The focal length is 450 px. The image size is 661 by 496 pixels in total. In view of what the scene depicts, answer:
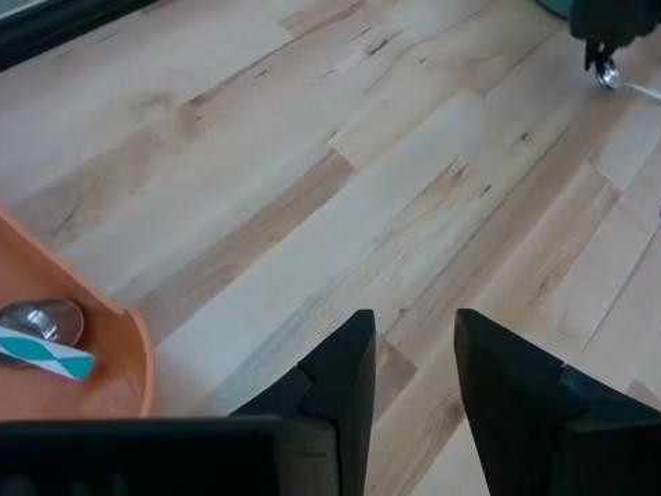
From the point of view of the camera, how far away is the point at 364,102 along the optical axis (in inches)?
15.06

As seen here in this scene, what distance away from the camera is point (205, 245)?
31.4 centimetres

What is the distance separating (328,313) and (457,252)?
4.43 inches

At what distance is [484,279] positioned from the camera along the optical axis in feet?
1.094

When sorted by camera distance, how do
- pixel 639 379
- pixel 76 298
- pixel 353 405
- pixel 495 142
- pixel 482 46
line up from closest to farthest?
pixel 353 405 < pixel 76 298 < pixel 639 379 < pixel 495 142 < pixel 482 46

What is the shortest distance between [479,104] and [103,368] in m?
0.362

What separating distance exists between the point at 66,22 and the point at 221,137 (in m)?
0.146

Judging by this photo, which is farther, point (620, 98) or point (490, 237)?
point (620, 98)

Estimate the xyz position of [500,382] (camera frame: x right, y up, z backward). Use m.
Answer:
(0.029, -0.023, -0.074)

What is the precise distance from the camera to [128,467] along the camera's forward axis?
37mm

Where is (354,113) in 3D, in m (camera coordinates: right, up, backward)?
(0.021, 0.113, -0.376)

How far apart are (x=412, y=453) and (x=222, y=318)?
149 millimetres

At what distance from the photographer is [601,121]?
16.50 inches

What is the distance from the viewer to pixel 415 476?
0.274 m

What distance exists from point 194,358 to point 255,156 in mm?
154

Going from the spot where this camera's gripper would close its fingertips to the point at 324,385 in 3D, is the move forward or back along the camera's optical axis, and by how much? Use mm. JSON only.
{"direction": "back", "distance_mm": 40}

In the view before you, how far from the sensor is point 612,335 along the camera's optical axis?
329 millimetres

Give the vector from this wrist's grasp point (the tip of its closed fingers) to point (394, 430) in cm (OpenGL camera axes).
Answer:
(2.0, -9.7, -17.5)

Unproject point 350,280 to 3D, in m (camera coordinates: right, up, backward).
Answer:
(0.015, -0.023, -0.318)

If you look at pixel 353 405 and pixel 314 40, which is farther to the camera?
pixel 314 40

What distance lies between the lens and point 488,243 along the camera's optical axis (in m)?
0.346

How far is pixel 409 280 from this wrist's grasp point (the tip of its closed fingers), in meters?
0.220

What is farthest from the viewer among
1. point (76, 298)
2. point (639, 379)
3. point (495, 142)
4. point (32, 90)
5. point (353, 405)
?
point (495, 142)

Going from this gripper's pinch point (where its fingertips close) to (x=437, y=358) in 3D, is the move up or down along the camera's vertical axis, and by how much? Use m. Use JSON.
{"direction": "down", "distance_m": 0.057}

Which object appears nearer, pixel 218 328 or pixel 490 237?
pixel 218 328

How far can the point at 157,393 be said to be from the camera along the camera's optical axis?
0.900ft

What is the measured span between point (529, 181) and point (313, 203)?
0.192 meters
